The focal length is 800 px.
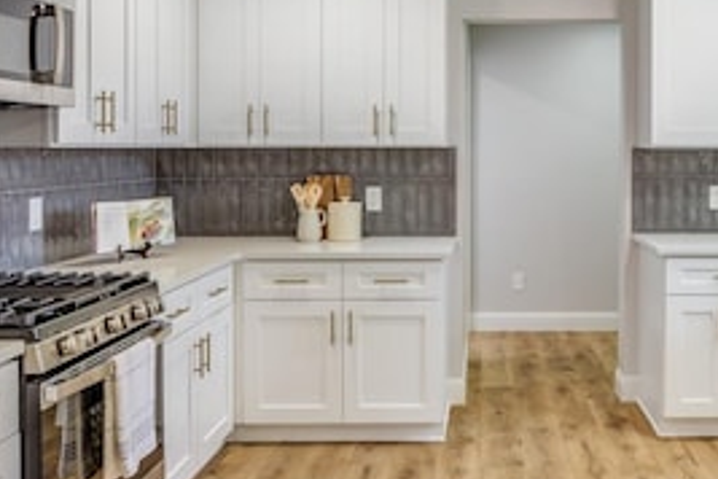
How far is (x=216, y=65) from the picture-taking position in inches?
164

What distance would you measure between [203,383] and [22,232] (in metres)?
0.91

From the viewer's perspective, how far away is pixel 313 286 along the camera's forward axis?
385 centimetres

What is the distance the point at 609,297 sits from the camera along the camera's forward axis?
604 cm

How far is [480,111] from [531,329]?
1.73 metres

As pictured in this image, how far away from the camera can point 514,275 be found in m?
6.14

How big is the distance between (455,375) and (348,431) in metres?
0.79

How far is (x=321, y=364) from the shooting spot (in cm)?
389

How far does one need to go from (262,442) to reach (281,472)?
0.37m

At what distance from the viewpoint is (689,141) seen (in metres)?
3.82

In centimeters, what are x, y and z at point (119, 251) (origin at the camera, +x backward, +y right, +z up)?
(-375, -100, -3)

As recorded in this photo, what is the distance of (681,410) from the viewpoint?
145 inches

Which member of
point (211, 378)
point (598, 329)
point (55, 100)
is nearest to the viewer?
point (55, 100)

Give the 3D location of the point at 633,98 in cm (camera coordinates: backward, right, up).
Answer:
(-419, 153, 78)

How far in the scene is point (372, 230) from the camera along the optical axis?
4508 millimetres

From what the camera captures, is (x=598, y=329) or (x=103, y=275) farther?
(x=598, y=329)

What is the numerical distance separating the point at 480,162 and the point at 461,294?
1711 mm

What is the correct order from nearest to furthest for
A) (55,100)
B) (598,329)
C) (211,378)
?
1. (55,100)
2. (211,378)
3. (598,329)

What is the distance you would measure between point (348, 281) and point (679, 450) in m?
1.72

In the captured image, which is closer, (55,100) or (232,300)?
(55,100)

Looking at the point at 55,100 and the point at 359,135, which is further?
the point at 359,135

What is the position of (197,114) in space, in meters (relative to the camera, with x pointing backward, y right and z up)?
(-4.22, -0.79, 0.65)

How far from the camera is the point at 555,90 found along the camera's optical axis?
5846 millimetres
